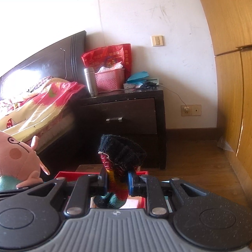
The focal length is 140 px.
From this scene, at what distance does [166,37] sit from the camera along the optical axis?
2.980ft

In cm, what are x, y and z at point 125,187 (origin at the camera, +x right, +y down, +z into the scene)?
(0.0, 4.7, 10.5)

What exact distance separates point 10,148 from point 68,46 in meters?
1.144

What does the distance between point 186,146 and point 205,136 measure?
0.693 ft

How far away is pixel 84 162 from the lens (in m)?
0.931

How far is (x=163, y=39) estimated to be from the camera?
3.014 ft

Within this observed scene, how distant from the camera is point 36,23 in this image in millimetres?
1052

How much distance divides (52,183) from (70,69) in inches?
45.05

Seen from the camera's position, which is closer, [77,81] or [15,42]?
[77,81]

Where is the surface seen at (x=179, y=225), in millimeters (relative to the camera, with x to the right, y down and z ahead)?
(22, 39, 45)

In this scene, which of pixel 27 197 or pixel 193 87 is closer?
pixel 27 197

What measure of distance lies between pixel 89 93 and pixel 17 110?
18.72 inches

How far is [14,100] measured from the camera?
959 millimetres

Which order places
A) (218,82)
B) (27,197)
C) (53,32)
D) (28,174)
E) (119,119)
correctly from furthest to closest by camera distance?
(53,32)
(218,82)
(119,119)
(28,174)
(27,197)

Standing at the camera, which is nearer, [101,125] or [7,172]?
[7,172]

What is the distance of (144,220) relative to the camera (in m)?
0.049

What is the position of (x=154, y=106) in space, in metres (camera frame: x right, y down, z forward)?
(0.146, -0.096, 0.714)

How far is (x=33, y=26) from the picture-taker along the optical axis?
1.071 m

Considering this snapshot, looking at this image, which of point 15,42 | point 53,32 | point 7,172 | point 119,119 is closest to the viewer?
point 7,172

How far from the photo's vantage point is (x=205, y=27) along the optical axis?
30.73 inches

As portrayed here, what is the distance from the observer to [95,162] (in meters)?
0.939

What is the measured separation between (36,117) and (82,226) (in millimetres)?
749

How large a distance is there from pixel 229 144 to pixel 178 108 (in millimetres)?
479
